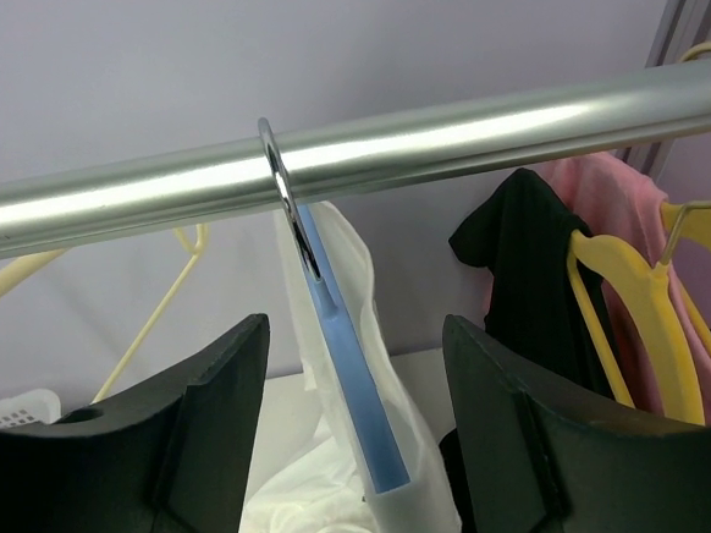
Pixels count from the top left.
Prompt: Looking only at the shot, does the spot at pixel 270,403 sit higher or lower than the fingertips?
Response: lower

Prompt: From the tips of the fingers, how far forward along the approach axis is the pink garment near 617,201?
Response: 5.3 inches

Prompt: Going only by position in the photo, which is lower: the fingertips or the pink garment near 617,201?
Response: the fingertips

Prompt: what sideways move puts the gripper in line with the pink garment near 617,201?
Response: right 6.3 inches

